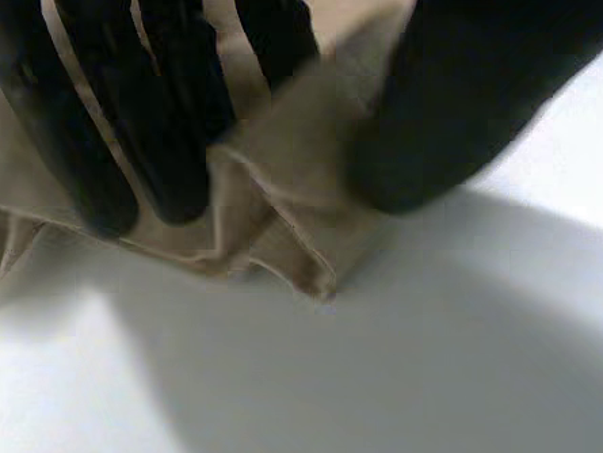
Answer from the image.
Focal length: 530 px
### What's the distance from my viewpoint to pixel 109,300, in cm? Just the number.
15.1

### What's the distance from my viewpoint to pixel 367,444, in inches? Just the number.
4.3

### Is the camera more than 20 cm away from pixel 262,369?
No.

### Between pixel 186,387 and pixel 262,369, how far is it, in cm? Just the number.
1.9

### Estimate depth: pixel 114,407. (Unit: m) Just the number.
0.124

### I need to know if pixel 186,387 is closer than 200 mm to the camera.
Yes.

